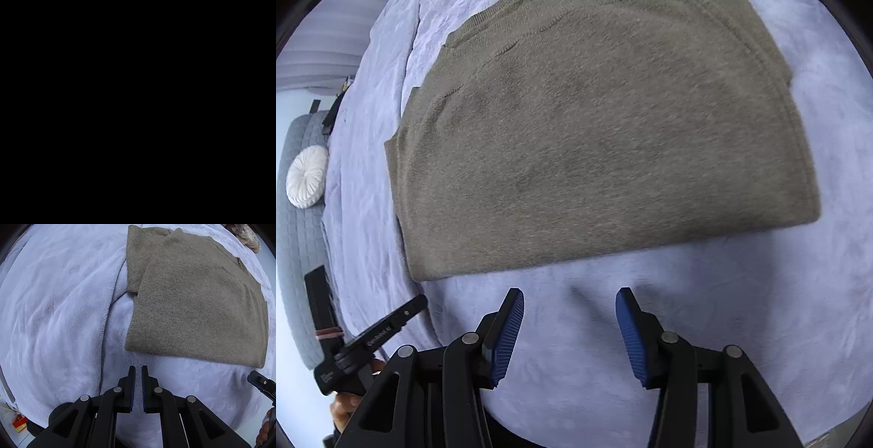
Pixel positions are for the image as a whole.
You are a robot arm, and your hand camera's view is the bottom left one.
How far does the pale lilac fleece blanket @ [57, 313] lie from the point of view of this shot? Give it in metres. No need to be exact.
About 0.14 m from the camera.
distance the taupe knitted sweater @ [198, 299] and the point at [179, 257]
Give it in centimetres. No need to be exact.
approx 9 cm
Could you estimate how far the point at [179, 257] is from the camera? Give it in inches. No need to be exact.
The point at [179, 257] sits about 6 in away.
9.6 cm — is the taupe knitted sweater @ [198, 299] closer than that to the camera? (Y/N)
N
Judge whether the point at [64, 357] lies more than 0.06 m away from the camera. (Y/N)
Y
